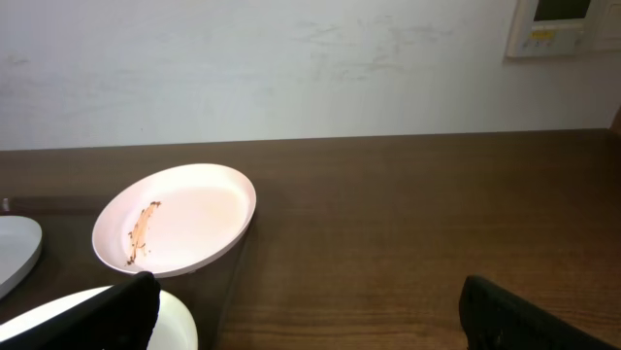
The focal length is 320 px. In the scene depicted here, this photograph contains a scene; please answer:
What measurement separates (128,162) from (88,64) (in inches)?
7.54

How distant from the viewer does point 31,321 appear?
0.855 ft

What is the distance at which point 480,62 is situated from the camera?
554 millimetres

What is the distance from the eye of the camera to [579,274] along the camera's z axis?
305 millimetres

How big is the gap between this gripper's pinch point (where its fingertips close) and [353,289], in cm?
22.6

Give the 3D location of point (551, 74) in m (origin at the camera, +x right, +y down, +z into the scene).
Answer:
(0.438, -0.178, 0.560)

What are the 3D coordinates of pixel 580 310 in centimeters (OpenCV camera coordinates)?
(23.7, 11.9, 27.1)

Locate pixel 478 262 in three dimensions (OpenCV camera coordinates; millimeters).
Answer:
(178, 92, 324)

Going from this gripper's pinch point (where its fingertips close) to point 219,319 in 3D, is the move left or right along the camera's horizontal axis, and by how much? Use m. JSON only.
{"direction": "left", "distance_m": 0.078}

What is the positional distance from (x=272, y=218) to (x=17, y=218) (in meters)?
0.32

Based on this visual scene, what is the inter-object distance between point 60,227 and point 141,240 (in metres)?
0.14

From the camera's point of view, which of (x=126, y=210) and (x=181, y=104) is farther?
(x=181, y=104)

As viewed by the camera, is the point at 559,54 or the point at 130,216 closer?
the point at 130,216

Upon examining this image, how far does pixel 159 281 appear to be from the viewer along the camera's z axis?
32.0 cm

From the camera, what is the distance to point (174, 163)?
561mm

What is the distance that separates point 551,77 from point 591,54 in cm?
6.4

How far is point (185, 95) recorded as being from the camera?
59.3 centimetres

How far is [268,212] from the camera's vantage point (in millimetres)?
419

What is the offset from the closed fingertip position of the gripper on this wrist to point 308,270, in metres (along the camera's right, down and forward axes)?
(0.001, 0.065, 0.232)

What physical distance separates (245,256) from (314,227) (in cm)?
9.0

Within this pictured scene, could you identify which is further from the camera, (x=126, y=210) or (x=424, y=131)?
(x=424, y=131)

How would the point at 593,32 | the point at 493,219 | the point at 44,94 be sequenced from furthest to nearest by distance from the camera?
1. the point at 44,94
2. the point at 593,32
3. the point at 493,219

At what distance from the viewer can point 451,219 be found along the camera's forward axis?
0.39 m

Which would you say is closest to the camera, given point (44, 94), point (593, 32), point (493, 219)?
point (493, 219)

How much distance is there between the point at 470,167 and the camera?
19.63 inches

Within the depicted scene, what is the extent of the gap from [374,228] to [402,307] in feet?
0.37

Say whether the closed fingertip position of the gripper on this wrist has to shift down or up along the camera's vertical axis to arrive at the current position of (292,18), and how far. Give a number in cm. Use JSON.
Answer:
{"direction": "up", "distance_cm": 29.4}
